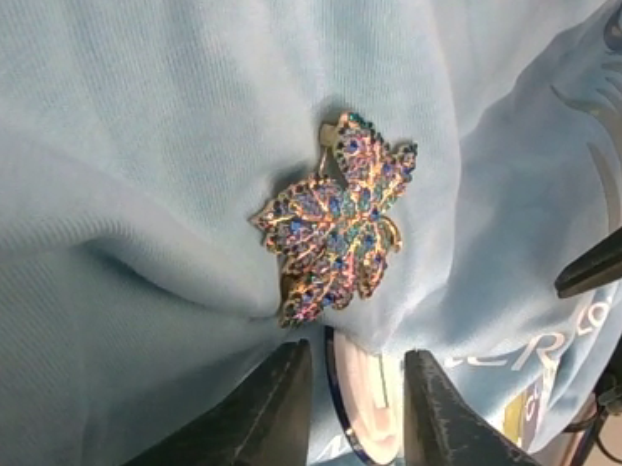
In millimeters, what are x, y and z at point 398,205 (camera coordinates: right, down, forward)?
(19, -6, 151)

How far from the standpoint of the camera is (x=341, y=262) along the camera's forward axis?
142 millimetres

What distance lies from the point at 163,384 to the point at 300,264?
32 millimetres

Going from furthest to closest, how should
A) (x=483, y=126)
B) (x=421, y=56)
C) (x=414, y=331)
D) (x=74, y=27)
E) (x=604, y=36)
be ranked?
(x=604, y=36)
(x=483, y=126)
(x=414, y=331)
(x=421, y=56)
(x=74, y=27)

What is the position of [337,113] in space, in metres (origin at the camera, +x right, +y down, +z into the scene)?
(0.005, -0.022, 0.132)

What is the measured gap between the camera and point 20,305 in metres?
0.095

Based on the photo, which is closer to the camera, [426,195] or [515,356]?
[426,195]

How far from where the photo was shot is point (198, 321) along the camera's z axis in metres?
0.124

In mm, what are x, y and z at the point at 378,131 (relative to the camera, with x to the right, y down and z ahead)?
(13, -20, 141)

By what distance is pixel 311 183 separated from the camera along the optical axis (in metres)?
0.131

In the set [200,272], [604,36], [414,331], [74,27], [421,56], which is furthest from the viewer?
[604,36]

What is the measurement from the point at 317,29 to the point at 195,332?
5.4 cm

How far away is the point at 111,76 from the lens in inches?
3.56

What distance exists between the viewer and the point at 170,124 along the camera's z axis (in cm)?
10.0

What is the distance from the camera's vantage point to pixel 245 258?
0.410ft

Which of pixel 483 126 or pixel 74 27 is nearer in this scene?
pixel 74 27

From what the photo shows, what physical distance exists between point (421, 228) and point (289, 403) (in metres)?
0.060

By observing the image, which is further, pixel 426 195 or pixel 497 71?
pixel 497 71

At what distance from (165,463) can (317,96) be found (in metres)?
0.066

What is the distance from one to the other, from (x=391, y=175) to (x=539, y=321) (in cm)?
6.8

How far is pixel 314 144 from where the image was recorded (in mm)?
130

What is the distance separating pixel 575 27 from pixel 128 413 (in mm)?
175

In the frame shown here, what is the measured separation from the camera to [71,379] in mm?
108
